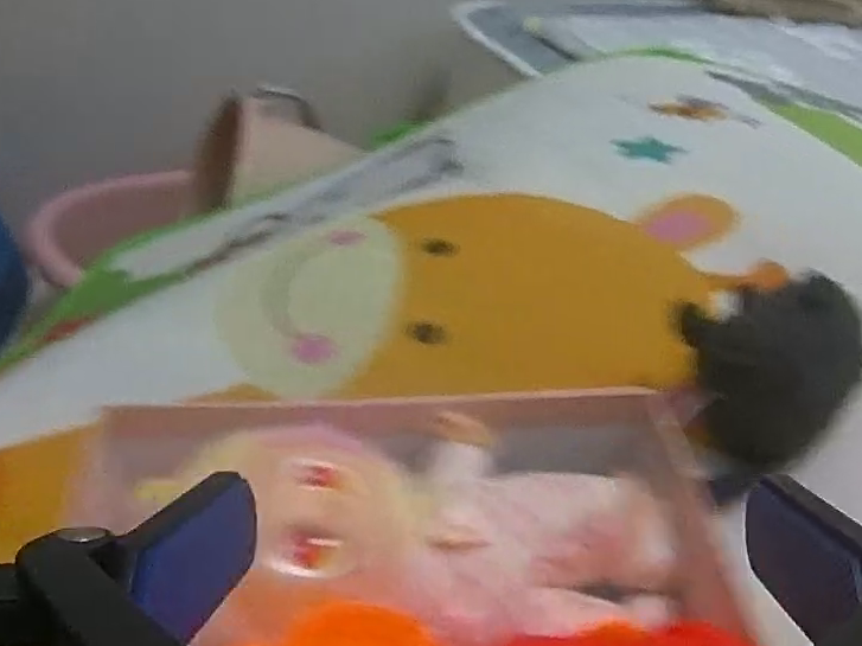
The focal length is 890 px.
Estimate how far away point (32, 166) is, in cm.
102.4
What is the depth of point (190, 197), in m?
1.016
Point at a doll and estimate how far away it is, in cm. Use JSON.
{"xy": [484, 509], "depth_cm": 26.6}
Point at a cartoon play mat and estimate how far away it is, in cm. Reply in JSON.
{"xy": [519, 248], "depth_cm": 46.2}
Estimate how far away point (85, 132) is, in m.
1.034
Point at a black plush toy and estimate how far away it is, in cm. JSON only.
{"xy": [780, 366], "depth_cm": 34.6}
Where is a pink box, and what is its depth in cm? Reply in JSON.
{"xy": [662, 426], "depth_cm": 29.5}
